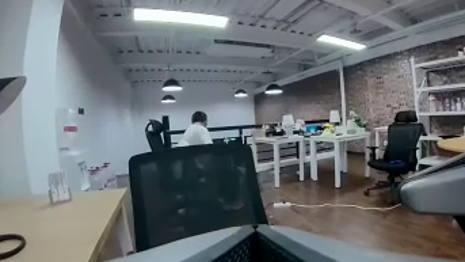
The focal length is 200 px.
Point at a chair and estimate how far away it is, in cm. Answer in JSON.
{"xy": [197, 192], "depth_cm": 74.4}
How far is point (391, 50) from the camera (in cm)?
403.7
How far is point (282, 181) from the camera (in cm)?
346.2
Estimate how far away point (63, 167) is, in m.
1.574
